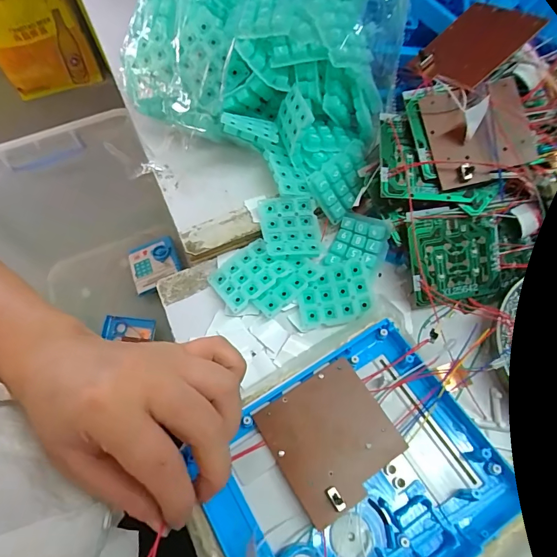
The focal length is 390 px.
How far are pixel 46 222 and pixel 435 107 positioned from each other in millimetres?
891

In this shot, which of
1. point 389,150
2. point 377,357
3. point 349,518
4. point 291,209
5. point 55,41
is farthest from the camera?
point 55,41

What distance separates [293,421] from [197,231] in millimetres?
183

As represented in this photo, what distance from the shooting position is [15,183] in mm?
846

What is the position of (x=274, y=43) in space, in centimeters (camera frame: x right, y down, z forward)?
(-0.3, -19.2, 31.8)

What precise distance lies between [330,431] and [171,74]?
31.7 centimetres

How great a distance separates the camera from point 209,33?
0.321m

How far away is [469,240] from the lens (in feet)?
1.003

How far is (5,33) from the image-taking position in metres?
1.200

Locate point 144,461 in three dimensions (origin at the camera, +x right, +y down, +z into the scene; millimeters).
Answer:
(-62, 84, 179)

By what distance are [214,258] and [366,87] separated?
0.202m

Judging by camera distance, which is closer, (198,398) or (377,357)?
(198,398)

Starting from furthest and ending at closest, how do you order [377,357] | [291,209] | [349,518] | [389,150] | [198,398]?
[291,209]
[389,150]
[377,357]
[349,518]
[198,398]

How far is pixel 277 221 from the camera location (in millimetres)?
337

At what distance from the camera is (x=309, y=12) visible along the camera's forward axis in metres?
0.315

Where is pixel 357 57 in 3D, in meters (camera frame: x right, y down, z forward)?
(0.065, -0.183, 0.322)

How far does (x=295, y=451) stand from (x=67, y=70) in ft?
5.147

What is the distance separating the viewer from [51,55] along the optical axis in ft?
4.261

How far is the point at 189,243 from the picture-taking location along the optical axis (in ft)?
1.101

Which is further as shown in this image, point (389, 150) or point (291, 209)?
point (291, 209)

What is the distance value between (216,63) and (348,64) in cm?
11.0

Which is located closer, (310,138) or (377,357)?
(377,357)

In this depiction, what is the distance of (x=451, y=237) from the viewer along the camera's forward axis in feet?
0.997
